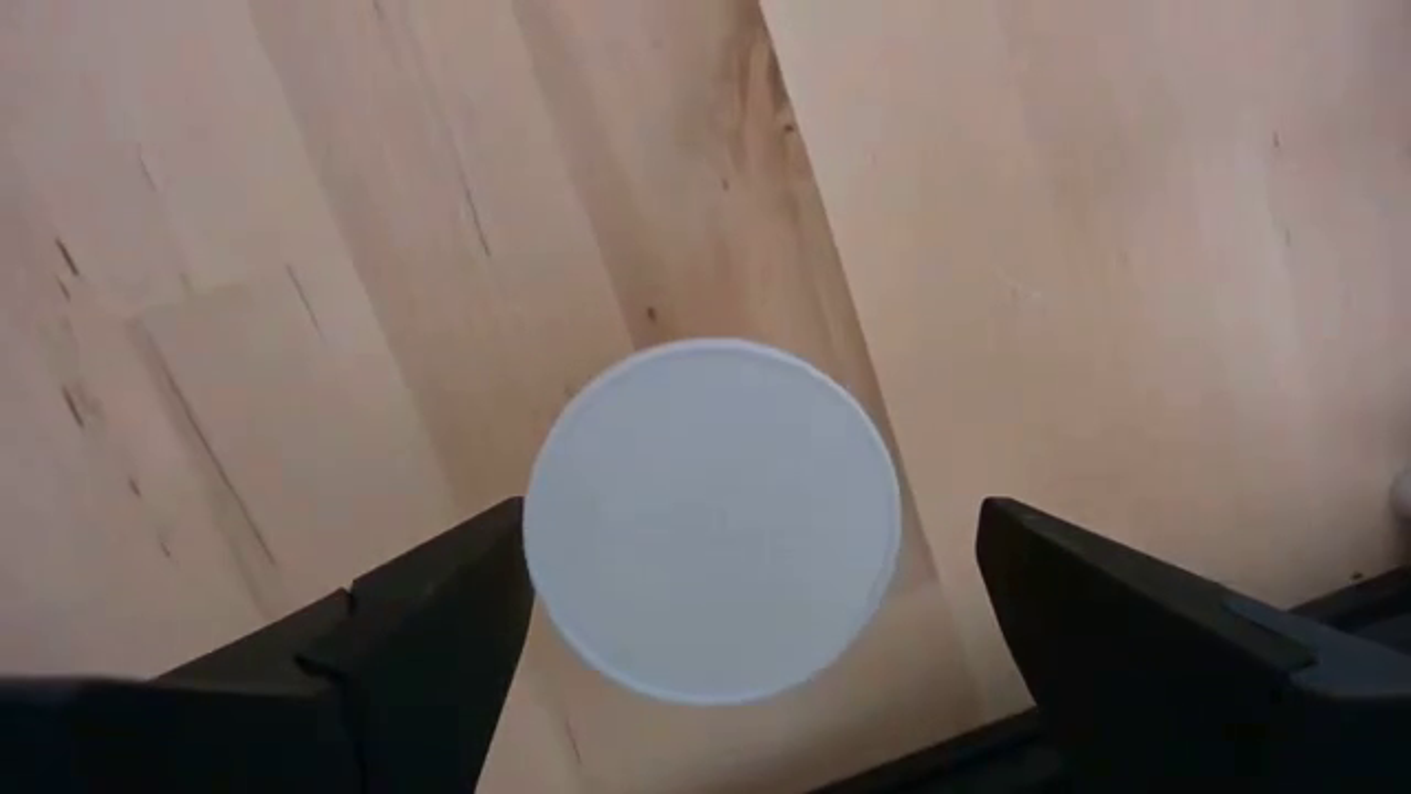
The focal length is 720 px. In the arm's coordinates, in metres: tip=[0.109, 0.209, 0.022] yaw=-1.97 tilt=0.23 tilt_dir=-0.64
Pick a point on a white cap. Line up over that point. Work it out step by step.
White cap: at (711, 519)
Spot straight below the gripper: (767, 522)
Offset right in the image ≈ -0.010 m
Offset up in the image ≈ 0.008 m
Image right, in the arm's axes = (cos(yaw), sin(yaw)) = (cos(-1.97), sin(-1.97)) = (-0.389, -0.921)
Image up, in the arm's axes = (-sin(yaw), cos(yaw)) = (0.921, -0.389)
Move = offset right × image right + offset up × image up = -0.010 × (-0.389, -0.921) + 0.008 × (0.921, -0.389) = (0.011, 0.006) m
New position = tip + move = (0.109, 0.209) + (0.011, 0.006) = (0.120, 0.215) m
Length of the move = √(0.011² + 0.006²) = 0.013 m
Already lined up (within 0.02 m)? 0.013 < 0.02, so yes
